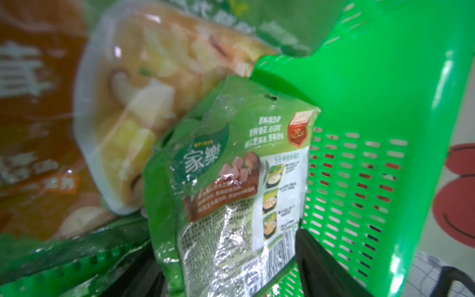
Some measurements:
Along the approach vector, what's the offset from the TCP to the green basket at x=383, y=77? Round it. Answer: 3 centimetres
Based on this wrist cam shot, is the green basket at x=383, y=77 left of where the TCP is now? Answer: no
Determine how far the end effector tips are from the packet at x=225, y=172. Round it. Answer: 4 centimetres
